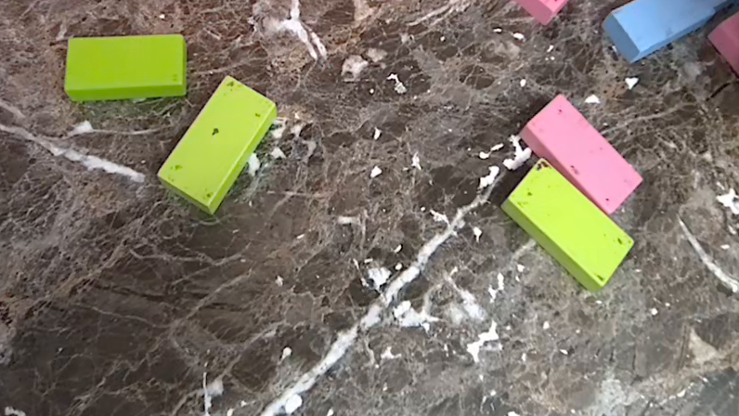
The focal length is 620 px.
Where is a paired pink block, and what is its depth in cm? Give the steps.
Location: (560, 134)
Edge pixels: (539, 113), (623, 201)
Apparent size = sqrt((623 - 539)**2 + (201 - 113)**2) = 122 px
True size ~ 6.1 cm
Depth = focal length * true size / apparent size = 620 * 6.1 / 122 = 31.0 cm
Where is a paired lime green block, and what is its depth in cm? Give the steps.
Location: (554, 211)
Edge pixels: (522, 183), (615, 270)
Apparent size = sqrt((615 - 522)**2 + (270 - 183)**2) = 127 px
True size ~ 6.0 cm
Depth = focal length * true size / apparent size = 620 * 6.0 / 127 = 29.3 cm
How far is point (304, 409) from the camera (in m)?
0.28
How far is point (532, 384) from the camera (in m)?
0.30
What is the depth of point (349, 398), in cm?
28.7
